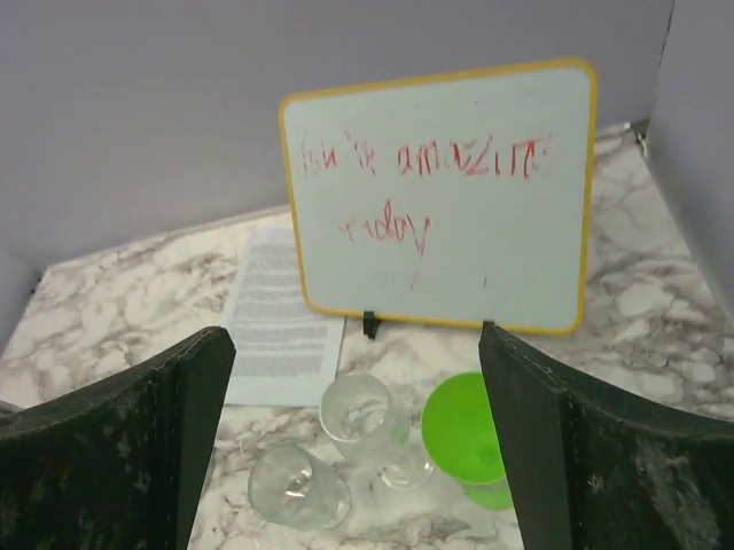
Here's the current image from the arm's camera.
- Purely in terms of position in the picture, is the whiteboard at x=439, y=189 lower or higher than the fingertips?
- higher
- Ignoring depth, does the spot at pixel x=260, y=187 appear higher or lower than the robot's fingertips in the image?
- higher
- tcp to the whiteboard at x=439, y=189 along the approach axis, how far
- 314 millimetres
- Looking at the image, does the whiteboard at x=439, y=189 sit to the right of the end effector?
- yes
